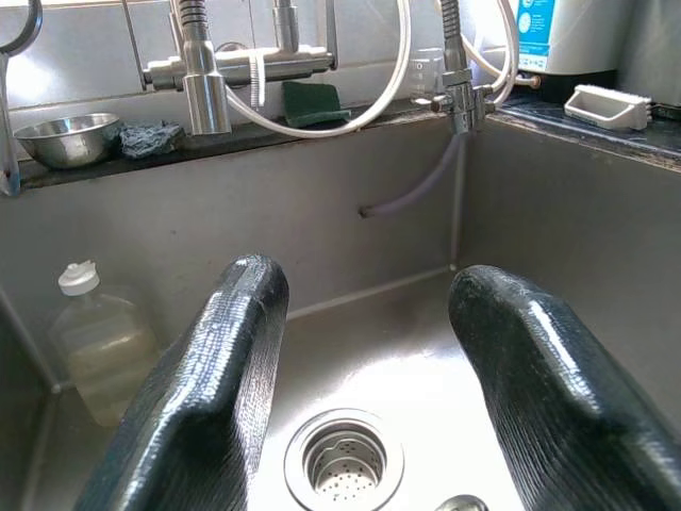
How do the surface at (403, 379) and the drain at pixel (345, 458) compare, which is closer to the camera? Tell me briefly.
That would be the drain at pixel (345, 458).

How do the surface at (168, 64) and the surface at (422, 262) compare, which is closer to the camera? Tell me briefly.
That would be the surface at (168, 64).

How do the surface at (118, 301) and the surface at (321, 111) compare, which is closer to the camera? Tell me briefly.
That would be the surface at (118, 301).

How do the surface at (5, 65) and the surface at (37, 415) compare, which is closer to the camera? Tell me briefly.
That would be the surface at (5, 65).

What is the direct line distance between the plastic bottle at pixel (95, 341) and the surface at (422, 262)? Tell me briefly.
~15.9 inches

